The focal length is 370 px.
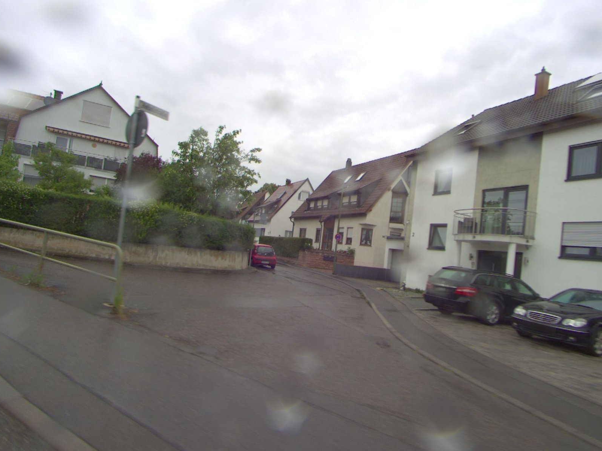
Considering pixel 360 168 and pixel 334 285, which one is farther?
pixel 360 168

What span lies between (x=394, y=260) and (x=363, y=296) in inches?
419

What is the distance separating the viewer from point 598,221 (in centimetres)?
1231

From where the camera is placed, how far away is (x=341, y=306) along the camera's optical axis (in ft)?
38.8

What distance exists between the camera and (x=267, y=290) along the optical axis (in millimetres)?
12860

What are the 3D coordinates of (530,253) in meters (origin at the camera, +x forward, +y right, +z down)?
(14.22, 8.93, 1.05)

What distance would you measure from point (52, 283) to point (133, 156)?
3205 mm

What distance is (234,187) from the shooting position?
1831 cm

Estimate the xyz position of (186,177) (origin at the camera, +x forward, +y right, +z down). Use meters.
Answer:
(18.68, -5.70, -2.29)

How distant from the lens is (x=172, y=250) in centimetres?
1445

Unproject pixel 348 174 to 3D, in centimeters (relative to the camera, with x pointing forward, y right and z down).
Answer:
(3883, 494, -506)

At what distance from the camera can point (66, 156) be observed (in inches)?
934

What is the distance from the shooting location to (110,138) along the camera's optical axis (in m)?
30.1

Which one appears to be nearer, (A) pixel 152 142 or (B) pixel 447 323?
(B) pixel 447 323

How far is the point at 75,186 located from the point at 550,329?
20554 mm

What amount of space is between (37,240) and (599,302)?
667 inches

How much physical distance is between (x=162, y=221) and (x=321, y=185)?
30.2 m

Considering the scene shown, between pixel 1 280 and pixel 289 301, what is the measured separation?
6.69 meters

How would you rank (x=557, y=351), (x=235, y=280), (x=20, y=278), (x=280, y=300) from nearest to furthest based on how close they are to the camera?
(x=20, y=278), (x=557, y=351), (x=280, y=300), (x=235, y=280)

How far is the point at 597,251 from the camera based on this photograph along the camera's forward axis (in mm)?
12351

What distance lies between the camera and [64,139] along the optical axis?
28.9m

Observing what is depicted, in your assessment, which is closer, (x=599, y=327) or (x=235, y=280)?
(x=599, y=327)

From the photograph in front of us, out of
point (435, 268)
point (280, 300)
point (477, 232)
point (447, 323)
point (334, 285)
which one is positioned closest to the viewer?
point (447, 323)
